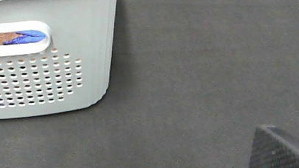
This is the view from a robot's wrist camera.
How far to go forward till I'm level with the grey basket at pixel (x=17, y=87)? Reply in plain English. The fingertips would come level with the grey basket at pixel (x=17, y=87) after a forward move of 227 millimetres.
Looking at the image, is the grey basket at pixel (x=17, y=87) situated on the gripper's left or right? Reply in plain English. Aligning the TCP with the grey basket at pixel (x=17, y=87) requires a shift to the left.
